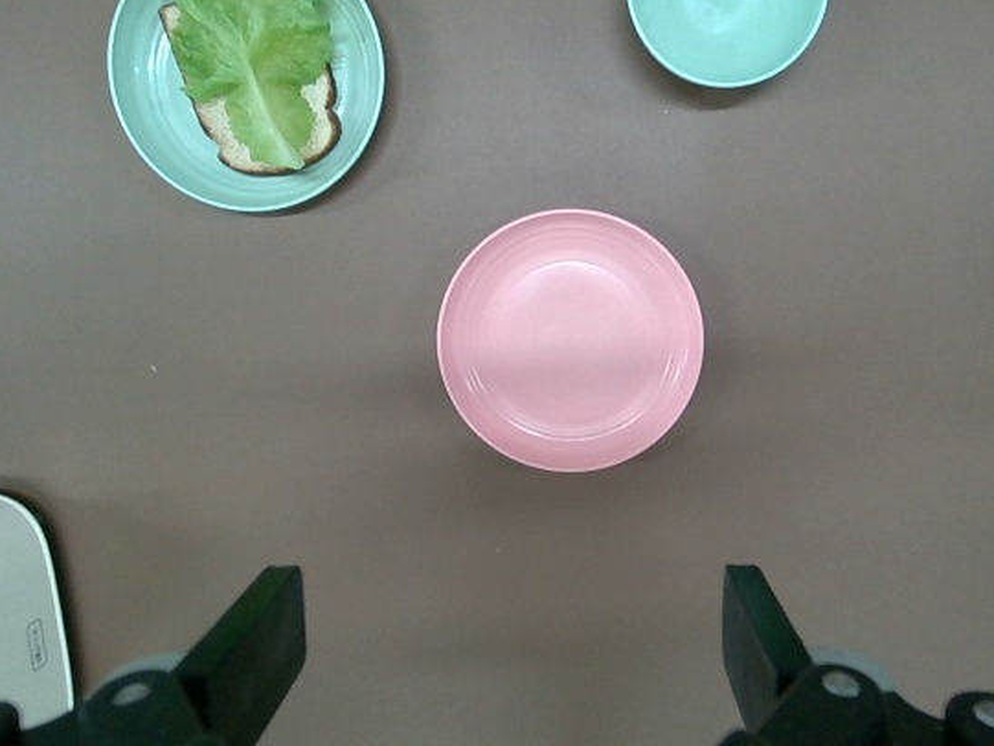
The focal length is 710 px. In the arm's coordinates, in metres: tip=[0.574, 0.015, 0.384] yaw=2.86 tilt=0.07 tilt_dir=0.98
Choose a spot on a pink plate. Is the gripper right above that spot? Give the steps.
Pink plate: pixel (568, 331)
Going straight down, the gripper lands at: (558, 316)
Offset right in the image ≈ 0.008 m
Offset up in the image ≈ -0.012 m
Image right, in the arm's axes = (cos(yaw), sin(yaw)) = (cos(2.86), sin(2.86)) = (-0.961, 0.278)
Image up, in the arm's axes = (-sin(yaw), cos(yaw)) = (-0.278, -0.961)
Move = offset right × image right + offset up × image up = 0.008 × (-0.961, 0.278) + (-0.012) × (-0.278, -0.961) = (-0.004, 0.014) m
New position = tip + move = (0.574, 0.015) + (-0.004, 0.014) = (0.570, 0.029) m
Length of the move = √((-0.004)² + 0.014²) = 0.015 m
Lined up (within 0.02 m)? 0.015 < 0.02, so yes
